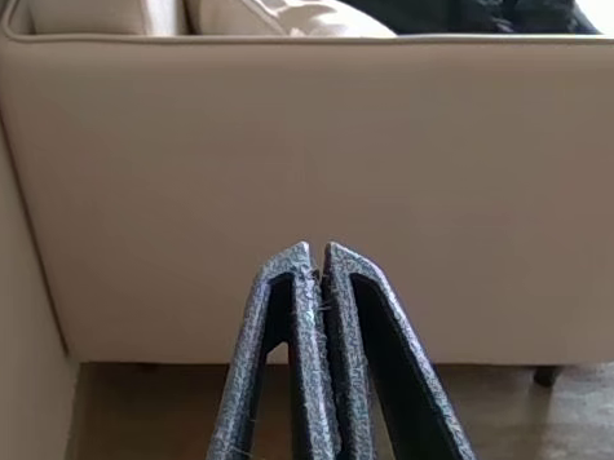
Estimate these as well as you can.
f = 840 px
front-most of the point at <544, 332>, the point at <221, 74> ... the point at <221, 74>
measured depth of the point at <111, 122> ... 89.7 cm
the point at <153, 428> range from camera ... 129.6 cm
